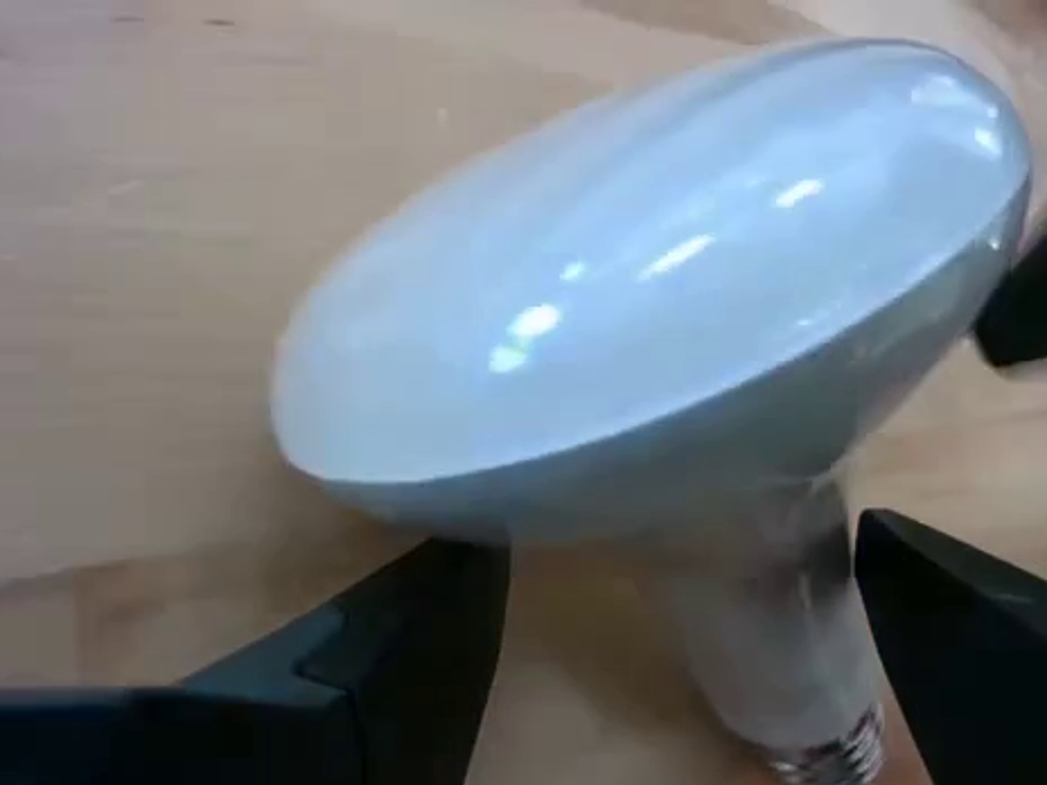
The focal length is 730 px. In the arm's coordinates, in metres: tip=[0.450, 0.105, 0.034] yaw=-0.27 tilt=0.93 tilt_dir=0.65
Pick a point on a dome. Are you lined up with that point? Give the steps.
Dome: pixel (840, 524)
Spot straight below the gripper: (687, 539)
Offset right in the picture ≈ 0.018 m
Offset up in the picture ≈ 0.002 m
Picture right, in the arm's axes = (cos(yaw), sin(yaw)) = (cos(-0.27), sin(-0.27)) = (0.964, -0.267)
Picture up, in the arm's axes = (-sin(yaw), cos(yaw)) = (0.267, 0.964)
Move = offset right * picture right + offset up * picture up = 0.018 * (0.964, -0.267) + 0.002 * (0.267, 0.964) = (0.018, -0.003) m
Target = tip + move = (0.450, 0.105) + (0.018, -0.003) = (0.468, 0.102) m
Distance to move = sqrt(0.018^2 + (-0.003)^2) = 0.018 m
Lined up (within 0.02 m)? 0.018 < 0.02, so yes
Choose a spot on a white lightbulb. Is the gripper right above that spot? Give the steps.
White lightbulb: pixel (660, 269)
Spot straight below the gripper: (687, 539)
Offset right in the picture ≈ -0.038 m
Offset up in the picture ≈ 0.016 m
Picture right, in the arm's axes = (cos(yaw), sin(yaw)) = (cos(-0.27), sin(-0.27)) = (0.964, -0.267)
Picture up, in the arm's axes = (-sin(yaw), cos(yaw)) = (0.267, 0.964)
Move = offset right * picture right + offset up * picture up = -0.038 * (0.964, -0.267) + 0.016 * (0.267, 0.964) = (-0.032, 0.026) m
Target = tip + move = (0.450, 0.105) + (-0.032, 0.026) = (0.418, 0.131) m
Distance to move = sqrt((-0.032)^2 + 0.026^2) = 0.041 m
Lined up (within 0.02 m)? 0.041 >= 0.02, so no
